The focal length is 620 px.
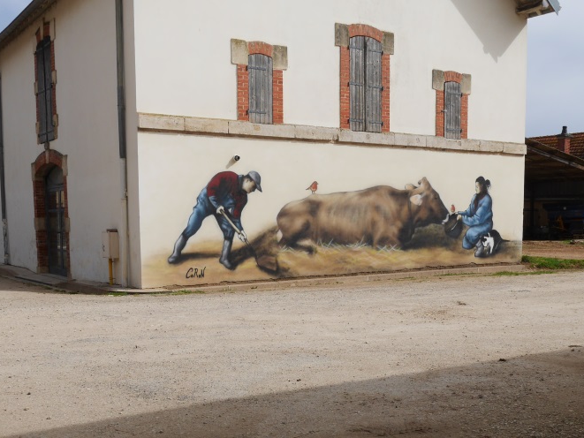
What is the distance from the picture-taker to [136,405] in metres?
4.39

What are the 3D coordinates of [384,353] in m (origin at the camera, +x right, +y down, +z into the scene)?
(0.88, 1.27, 5.83)

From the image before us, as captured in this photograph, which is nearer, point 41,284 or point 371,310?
point 371,310

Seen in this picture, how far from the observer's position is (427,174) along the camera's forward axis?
14.0 m

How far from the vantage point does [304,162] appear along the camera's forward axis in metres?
12.4

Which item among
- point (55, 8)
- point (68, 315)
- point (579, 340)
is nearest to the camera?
point (579, 340)

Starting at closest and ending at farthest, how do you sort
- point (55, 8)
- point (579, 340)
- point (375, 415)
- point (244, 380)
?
point (375, 415) → point (244, 380) → point (579, 340) → point (55, 8)

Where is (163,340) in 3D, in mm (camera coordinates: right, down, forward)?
(-1368, 1292, 6677)

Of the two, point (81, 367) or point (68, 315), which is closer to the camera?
point (81, 367)

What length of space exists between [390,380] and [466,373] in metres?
0.66

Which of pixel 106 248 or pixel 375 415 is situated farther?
pixel 106 248

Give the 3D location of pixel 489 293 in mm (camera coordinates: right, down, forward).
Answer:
(3309, 1248, 10224)

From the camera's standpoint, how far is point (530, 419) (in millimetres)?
3860

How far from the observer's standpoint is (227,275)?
456 inches

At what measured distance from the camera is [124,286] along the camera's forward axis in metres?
11.3

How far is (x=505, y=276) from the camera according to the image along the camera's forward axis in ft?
42.9

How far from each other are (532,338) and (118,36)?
8482mm

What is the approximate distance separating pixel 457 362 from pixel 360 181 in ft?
26.1

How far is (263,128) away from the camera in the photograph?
11846mm

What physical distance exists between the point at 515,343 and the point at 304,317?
2848 mm

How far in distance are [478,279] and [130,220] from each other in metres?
7.00

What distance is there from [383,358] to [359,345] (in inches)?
24.5

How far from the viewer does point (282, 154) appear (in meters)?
12.1
